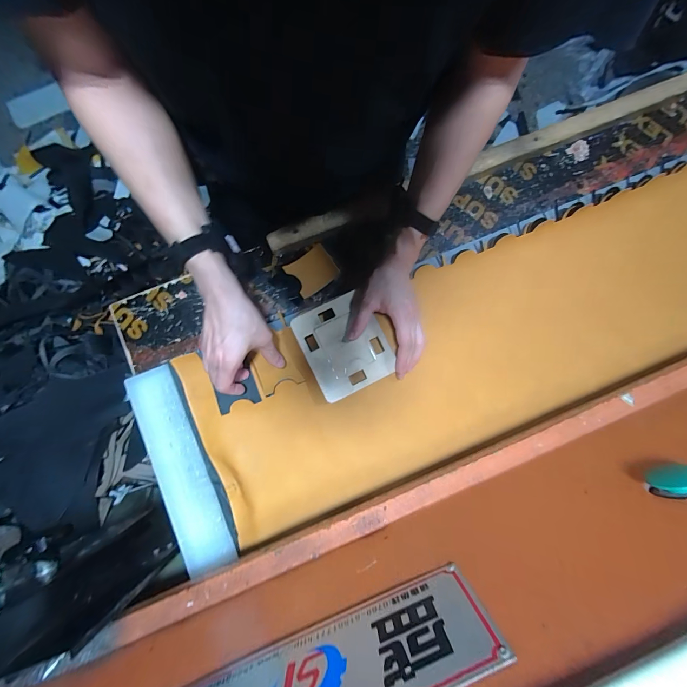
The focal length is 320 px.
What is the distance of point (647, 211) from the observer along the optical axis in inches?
39.42

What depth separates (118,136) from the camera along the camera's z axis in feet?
1.10

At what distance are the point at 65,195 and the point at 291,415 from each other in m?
1.57

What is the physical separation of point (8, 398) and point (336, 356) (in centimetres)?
105.4

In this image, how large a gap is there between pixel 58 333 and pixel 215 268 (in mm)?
955

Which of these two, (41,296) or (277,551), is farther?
(41,296)

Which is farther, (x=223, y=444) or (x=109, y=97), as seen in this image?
(x=223, y=444)

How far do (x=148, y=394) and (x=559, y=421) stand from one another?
0.61m

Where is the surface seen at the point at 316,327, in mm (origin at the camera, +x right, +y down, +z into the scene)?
(-43, -26, 500)

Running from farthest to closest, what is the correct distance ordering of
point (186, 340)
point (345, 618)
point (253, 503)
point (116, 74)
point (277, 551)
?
1. point (186, 340)
2. point (253, 503)
3. point (277, 551)
4. point (116, 74)
5. point (345, 618)

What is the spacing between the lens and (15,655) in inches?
13.49

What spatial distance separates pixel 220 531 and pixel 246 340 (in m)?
0.30

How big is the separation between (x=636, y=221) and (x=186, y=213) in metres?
1.31

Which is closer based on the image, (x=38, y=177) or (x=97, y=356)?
(x=97, y=356)

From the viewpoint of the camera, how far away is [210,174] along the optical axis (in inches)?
17.95

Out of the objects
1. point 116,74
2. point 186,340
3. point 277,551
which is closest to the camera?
point 116,74

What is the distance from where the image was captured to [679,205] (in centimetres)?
94.7

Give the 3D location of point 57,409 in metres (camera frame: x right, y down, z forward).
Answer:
(-0.853, 0.196, 0.950)

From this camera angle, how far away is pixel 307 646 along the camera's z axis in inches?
10.14

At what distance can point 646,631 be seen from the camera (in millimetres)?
181

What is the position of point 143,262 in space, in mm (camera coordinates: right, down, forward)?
(-770, -314, 1228)

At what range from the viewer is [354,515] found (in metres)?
0.41

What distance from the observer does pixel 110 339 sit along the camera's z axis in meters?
1.10
